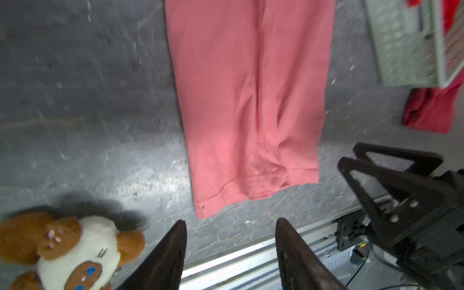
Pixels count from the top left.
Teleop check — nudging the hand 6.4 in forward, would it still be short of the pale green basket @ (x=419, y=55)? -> yes
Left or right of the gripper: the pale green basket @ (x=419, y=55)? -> Looks like right.
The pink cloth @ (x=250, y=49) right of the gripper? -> yes
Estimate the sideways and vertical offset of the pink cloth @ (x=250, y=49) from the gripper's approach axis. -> Move 24 mm right and 89 mm up.
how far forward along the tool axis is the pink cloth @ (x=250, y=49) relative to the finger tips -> Estimated 155 mm.
